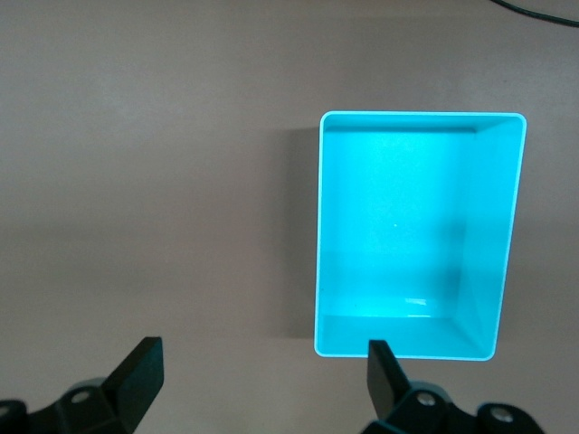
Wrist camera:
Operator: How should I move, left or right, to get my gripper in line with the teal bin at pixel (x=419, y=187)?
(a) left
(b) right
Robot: (b)
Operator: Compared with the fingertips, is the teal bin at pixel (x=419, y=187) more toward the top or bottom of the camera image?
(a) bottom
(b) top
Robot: (b)
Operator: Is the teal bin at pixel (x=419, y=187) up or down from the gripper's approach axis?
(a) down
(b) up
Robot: (b)
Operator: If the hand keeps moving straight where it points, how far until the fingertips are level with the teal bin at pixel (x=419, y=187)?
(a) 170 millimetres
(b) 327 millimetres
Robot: (b)
